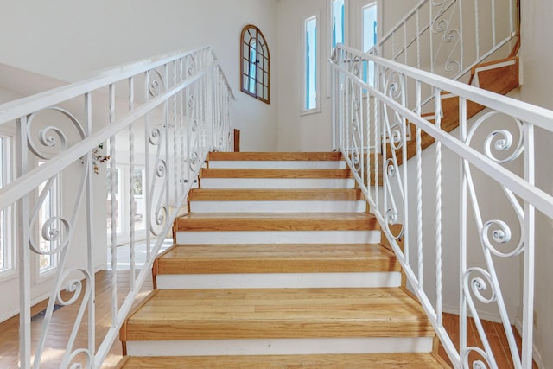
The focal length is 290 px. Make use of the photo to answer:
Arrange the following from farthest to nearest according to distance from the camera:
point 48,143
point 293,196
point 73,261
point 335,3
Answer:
point 335,3 → point 73,261 → point 293,196 → point 48,143

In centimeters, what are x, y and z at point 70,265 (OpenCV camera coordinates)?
(-259, 102, 370)

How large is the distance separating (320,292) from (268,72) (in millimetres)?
4449

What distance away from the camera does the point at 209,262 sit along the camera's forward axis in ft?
4.43

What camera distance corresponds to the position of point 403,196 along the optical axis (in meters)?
1.27

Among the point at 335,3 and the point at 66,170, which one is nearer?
the point at 66,170

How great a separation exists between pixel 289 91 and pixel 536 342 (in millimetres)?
4429

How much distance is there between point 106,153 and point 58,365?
3.25 m

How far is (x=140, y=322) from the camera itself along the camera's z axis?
105 cm

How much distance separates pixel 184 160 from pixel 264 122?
3.22m

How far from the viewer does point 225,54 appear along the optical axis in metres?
4.10

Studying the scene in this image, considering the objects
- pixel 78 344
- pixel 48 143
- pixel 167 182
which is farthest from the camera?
pixel 78 344

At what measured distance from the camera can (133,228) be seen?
116 cm

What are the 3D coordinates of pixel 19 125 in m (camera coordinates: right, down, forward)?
(-0.55, -0.13, 0.63)

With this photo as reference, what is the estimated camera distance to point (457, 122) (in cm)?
195

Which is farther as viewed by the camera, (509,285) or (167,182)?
(509,285)

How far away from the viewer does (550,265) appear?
161cm

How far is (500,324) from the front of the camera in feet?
7.61

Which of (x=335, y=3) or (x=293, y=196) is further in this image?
(x=335, y=3)

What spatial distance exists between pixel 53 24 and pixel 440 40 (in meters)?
3.89

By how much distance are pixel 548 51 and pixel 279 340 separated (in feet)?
6.82

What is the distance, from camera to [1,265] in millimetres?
2959

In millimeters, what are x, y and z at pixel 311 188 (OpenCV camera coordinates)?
(242, 30, 2041)
